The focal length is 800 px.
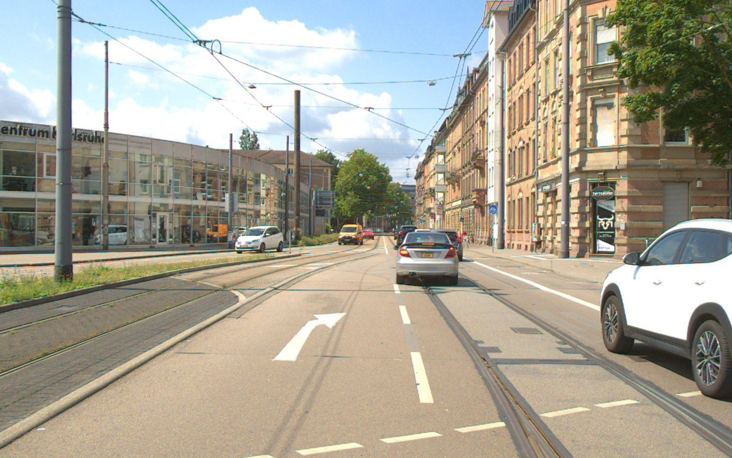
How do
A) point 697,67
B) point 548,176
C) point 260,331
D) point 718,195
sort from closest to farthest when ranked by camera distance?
point 260,331
point 697,67
point 718,195
point 548,176

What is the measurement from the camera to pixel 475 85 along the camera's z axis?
77.3 metres

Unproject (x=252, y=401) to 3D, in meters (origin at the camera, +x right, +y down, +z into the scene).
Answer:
(-1.03, 1.49, 7.24)

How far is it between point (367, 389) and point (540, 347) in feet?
12.4

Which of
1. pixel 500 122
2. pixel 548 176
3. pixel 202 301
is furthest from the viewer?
pixel 500 122

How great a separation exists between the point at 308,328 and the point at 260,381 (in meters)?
4.21

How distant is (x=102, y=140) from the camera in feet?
166

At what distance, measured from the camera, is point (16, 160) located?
172ft

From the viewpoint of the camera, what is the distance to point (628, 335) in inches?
390

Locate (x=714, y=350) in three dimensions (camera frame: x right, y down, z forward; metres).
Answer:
(3.32, 1.10, 7.64)

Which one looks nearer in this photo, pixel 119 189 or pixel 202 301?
pixel 202 301

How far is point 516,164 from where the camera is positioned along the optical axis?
182 feet

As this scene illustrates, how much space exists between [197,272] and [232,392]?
1975 centimetres

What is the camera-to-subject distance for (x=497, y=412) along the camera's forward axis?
23.0 ft

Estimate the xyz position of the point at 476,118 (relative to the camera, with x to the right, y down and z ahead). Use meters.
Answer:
(11.01, -10.46, 79.57)

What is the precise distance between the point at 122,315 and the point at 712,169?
2950 cm

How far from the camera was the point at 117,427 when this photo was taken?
617 centimetres

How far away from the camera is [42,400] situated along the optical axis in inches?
282

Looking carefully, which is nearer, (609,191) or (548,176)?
(609,191)

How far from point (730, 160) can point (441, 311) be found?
25.3 metres

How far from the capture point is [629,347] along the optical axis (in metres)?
9.88

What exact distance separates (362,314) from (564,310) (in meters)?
4.19

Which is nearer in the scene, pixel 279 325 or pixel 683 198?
pixel 279 325
